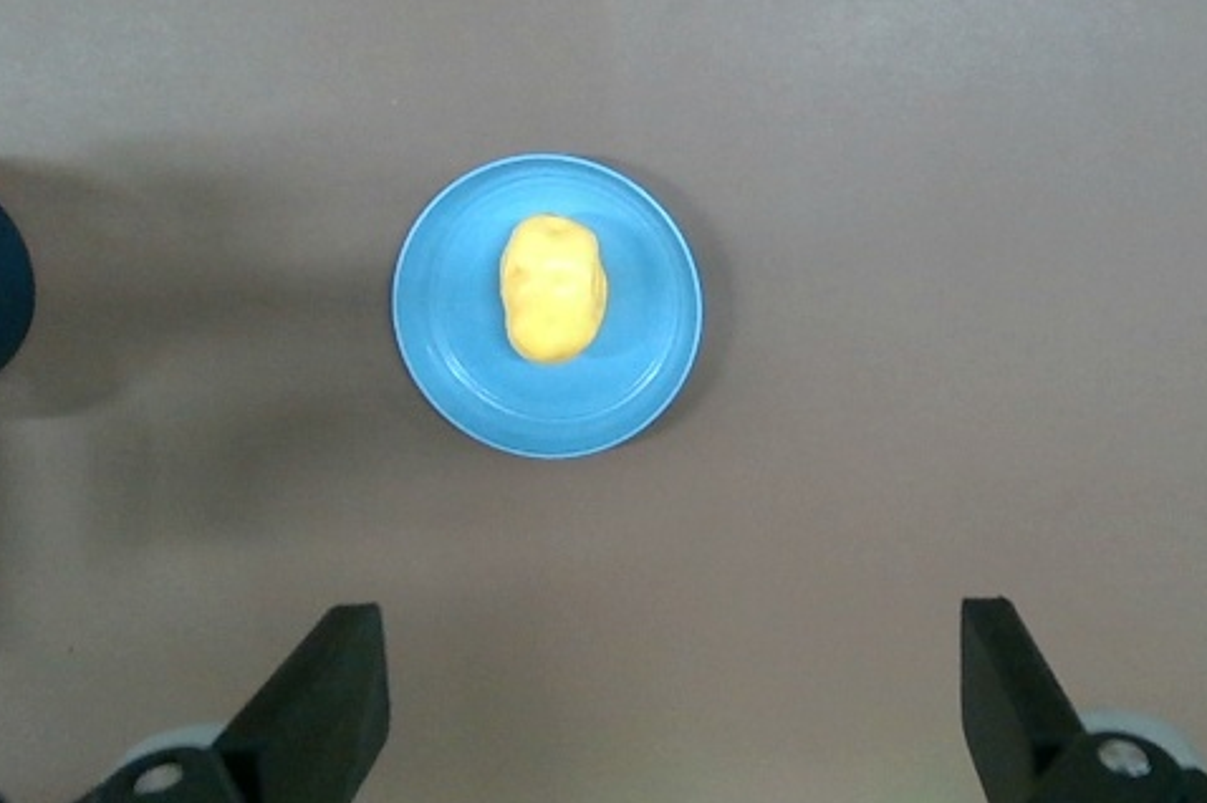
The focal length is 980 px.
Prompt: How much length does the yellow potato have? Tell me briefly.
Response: close to 9.0 cm

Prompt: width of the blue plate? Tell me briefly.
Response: Just about 19.7 cm.

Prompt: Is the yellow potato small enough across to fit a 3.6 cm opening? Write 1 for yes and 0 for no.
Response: 0

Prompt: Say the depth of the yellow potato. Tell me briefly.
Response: About 58.7 cm.

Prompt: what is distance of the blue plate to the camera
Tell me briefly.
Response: 64.7 cm, roughly.

